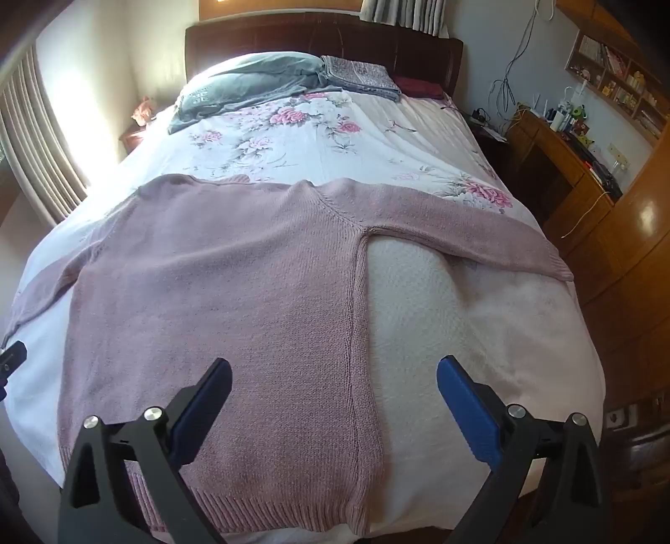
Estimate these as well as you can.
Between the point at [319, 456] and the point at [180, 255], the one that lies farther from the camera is the point at [180, 255].
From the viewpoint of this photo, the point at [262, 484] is 0.171 m away.
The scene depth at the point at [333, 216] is 0.320 m.
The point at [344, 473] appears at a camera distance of 0.174 m.
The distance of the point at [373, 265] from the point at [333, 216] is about 0.091 m.
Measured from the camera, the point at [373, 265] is 0.276 m away.
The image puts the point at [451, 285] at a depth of 0.308 m.
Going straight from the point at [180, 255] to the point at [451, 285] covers 0.350 m.
